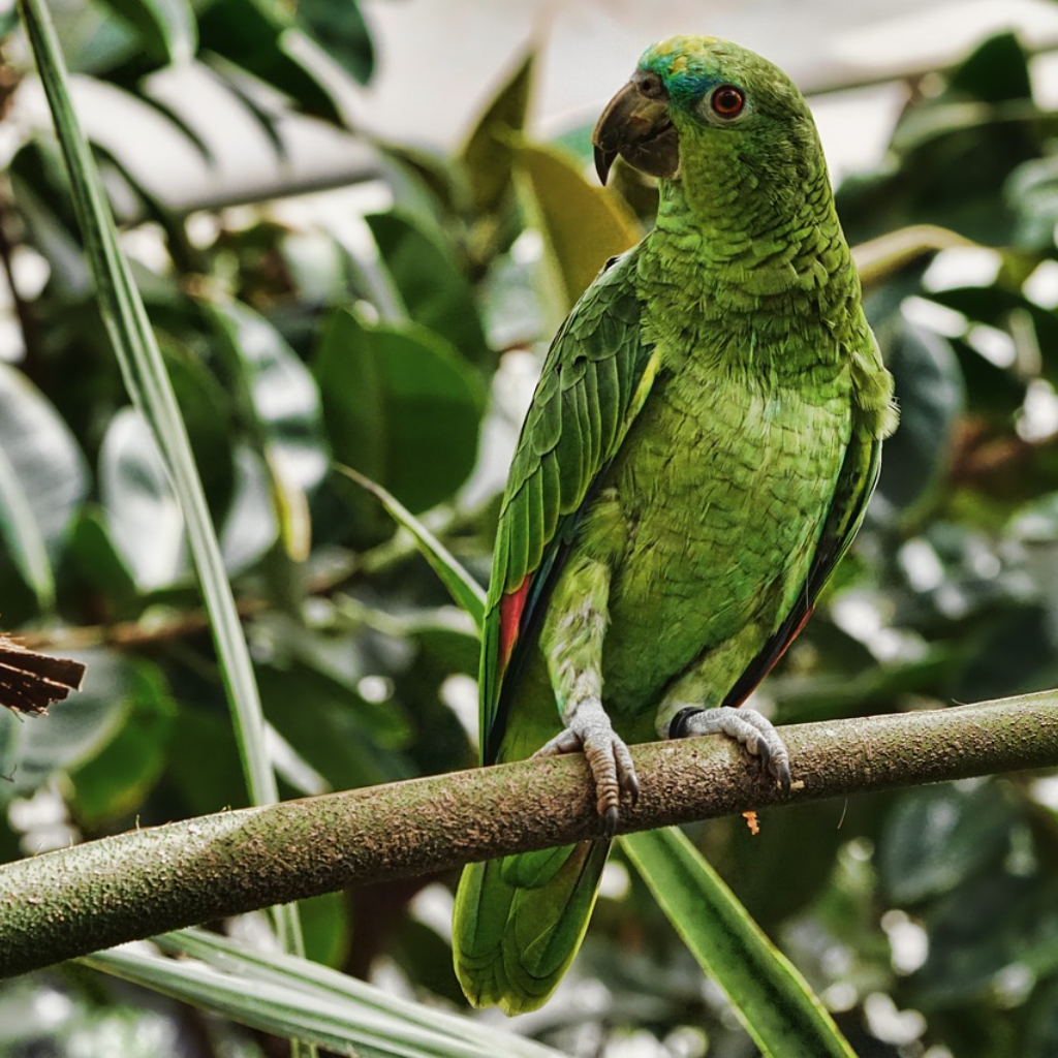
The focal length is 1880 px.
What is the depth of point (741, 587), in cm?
65.4
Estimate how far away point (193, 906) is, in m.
0.474
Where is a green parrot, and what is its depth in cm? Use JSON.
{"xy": [675, 480], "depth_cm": 64.0}
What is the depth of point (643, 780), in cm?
50.9
